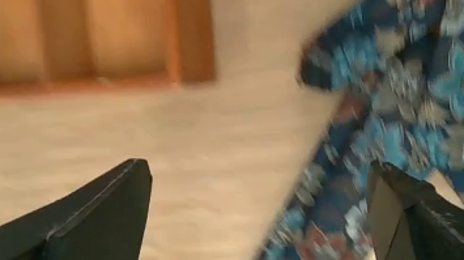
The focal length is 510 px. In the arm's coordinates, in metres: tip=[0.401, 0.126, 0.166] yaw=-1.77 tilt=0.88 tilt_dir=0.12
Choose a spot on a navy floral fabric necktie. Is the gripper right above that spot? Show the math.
Navy floral fabric necktie: pixel (462, 64)
Where the gripper would land: (350, 132)
Error right in the picture ≈ 0.057 m
Error up in the picture ≈ 0.037 m
Picture right, in the arm's axes = (cos(yaw), sin(yaw)) = (cos(-1.77), sin(-1.77)) = (-0.198, -0.980)
Picture up, in the arm's axes = (-sin(yaw), cos(yaw)) = (0.980, -0.198)
Move = error right × picture right + error up × picture up = 0.057 × (-0.198, -0.980) + 0.037 × (0.980, -0.198) = (0.025, -0.063) m
Goal = tip + move = (0.401, 0.126) + (0.025, -0.063) = (0.426, 0.063) m
Distance to move = √(0.025² + (-0.063)²) = 0.068 m
Lined up (within 0.02 m)? 0.068 ≥ 0.02, so no
